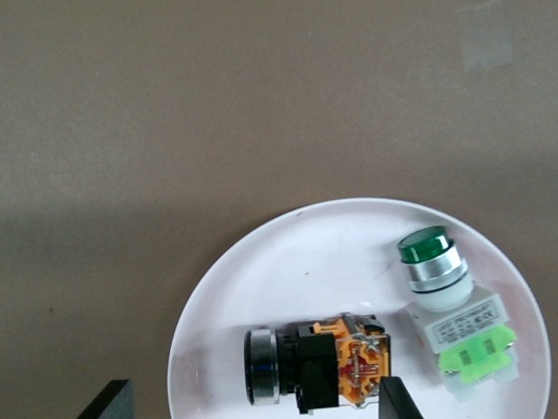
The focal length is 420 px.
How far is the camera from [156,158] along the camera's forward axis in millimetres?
205

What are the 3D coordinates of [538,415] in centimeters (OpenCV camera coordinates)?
(12.8, 10.2, 19.7)

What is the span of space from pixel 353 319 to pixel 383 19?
14.5 cm

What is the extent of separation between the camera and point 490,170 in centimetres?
20.4

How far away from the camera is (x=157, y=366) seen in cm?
21.6

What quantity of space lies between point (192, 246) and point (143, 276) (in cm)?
3.0

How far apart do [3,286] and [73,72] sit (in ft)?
0.371

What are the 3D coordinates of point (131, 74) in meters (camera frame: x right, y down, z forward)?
(-0.070, -0.064, 0.201)

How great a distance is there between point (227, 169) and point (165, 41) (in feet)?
0.216

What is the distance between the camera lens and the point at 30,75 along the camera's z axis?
20.1 centimetres

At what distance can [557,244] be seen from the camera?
0.208 metres

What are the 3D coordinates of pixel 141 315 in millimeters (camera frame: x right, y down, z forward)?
(-71, 55, 212)

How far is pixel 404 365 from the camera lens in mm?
214

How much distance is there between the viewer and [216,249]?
20.9 centimetres

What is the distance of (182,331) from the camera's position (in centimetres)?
19.7

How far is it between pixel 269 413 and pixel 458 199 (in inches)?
5.83

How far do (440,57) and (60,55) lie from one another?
0.180 metres

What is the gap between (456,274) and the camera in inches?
7.17
